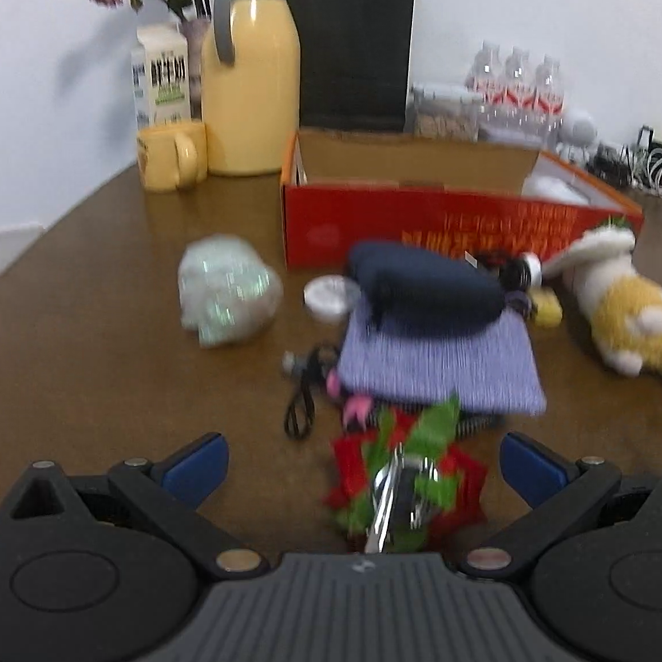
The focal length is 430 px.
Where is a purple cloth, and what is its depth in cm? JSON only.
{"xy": [490, 367], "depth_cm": 20.2}
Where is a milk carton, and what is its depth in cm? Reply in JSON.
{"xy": [159, 57], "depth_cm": 48.2}
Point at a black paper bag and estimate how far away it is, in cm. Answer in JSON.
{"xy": [353, 16], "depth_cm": 53.1}
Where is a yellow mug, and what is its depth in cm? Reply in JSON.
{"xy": [172, 158], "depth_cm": 45.9}
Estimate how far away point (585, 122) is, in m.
0.679
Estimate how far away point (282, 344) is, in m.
0.258
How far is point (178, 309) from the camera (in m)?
0.281
